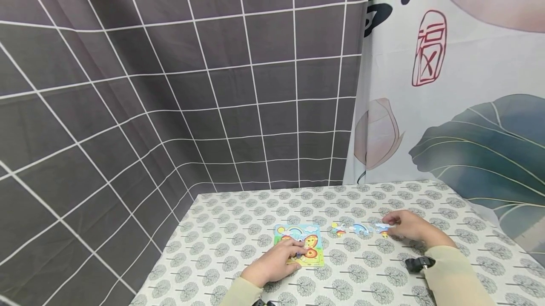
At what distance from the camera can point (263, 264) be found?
0.49m

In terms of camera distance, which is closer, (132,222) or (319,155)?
(132,222)

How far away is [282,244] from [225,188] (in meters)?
0.41

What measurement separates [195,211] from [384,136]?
76.4 cm

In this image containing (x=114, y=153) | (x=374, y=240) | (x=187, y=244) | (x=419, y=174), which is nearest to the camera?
(x=114, y=153)

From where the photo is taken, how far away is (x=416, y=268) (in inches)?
18.66

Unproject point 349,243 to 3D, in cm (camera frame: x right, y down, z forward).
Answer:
(23.6, 30.1, 59.5)

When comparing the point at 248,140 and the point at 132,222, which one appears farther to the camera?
the point at 248,140

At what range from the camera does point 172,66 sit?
0.55 meters

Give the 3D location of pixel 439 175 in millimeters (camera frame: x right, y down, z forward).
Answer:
(635, 94, 749)

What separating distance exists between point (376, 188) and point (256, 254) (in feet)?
1.71

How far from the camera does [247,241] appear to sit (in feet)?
2.14

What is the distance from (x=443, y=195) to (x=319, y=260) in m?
0.51

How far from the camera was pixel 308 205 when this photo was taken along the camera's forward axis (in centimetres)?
75.8

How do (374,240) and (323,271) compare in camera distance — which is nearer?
(323,271)

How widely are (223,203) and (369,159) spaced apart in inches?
23.67

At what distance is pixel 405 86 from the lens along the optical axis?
57.8 cm

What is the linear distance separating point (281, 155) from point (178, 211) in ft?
1.49

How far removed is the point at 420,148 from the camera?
2.300ft

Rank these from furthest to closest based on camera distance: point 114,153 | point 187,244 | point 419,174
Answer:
point 419,174 > point 187,244 > point 114,153

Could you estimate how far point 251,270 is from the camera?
1.579 ft

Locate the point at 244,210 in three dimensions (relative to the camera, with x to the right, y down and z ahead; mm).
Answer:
(-96, 248, 774)

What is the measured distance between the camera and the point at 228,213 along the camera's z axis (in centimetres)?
77.0
